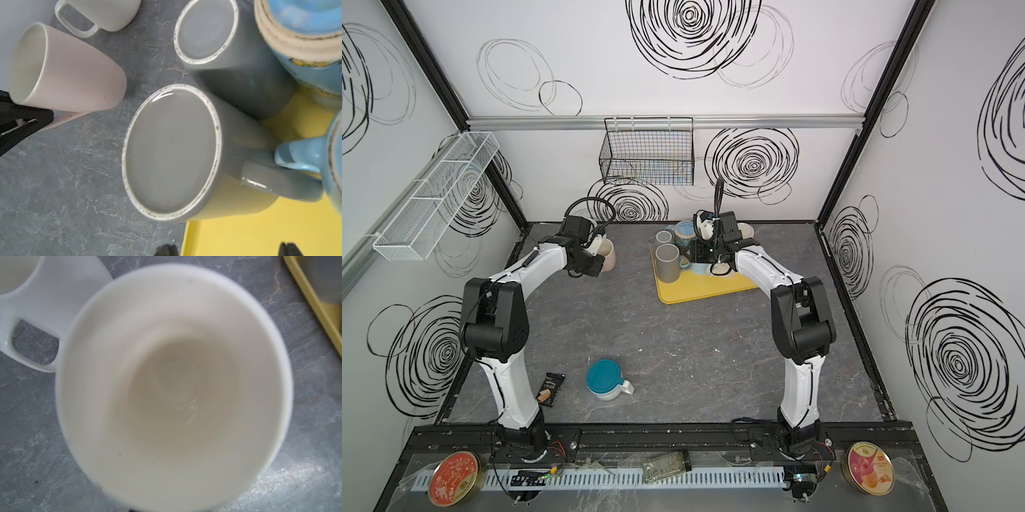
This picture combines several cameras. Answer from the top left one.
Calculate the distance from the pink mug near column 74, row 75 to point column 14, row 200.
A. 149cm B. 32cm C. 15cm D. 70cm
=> B
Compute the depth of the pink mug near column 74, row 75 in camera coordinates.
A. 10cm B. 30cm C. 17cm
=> B
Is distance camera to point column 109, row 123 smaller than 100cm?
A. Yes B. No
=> A
